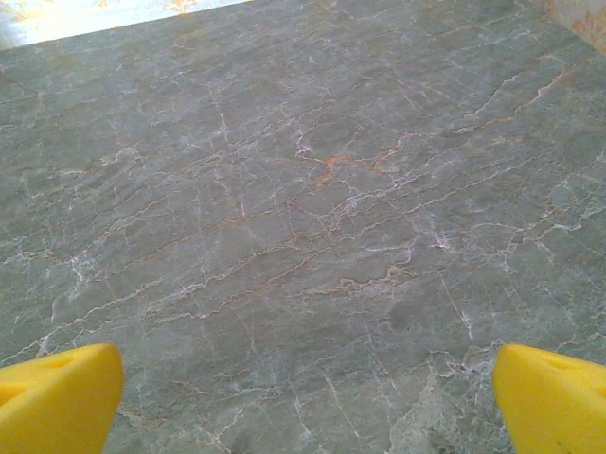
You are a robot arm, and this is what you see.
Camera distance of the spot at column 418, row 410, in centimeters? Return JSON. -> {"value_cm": 13.7}
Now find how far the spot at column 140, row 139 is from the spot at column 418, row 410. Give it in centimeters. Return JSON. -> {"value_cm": 23.7}
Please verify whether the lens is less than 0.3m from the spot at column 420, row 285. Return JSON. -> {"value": true}
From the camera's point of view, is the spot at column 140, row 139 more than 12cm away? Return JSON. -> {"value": true}
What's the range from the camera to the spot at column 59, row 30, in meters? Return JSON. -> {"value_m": 0.375}
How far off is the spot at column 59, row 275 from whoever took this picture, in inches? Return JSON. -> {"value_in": 7.6}
